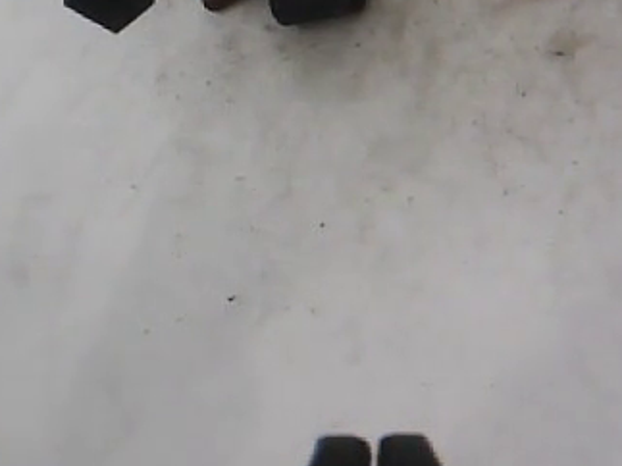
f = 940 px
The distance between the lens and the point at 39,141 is 46 centimetres.
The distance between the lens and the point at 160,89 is 42 centimetres.
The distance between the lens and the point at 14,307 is 44 centimetres.
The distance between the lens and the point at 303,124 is 36 centimetres.
